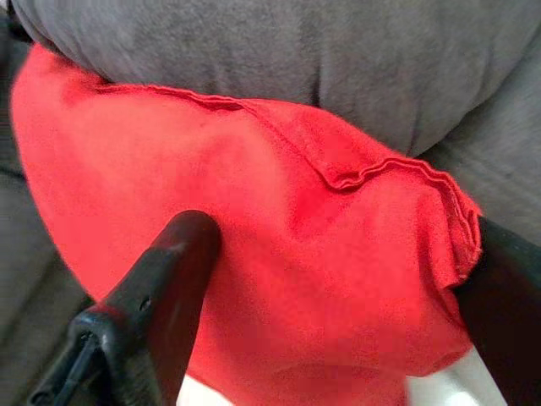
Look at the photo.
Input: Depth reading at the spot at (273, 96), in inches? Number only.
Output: 4.8
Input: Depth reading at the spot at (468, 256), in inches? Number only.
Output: 3.1
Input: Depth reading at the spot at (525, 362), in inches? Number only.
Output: 2.8
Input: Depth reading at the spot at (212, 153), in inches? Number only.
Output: 4.2
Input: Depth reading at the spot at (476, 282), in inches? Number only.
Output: 3.1
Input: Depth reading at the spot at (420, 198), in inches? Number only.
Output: 3.3
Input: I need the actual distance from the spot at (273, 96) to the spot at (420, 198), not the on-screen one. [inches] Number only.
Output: 2.5
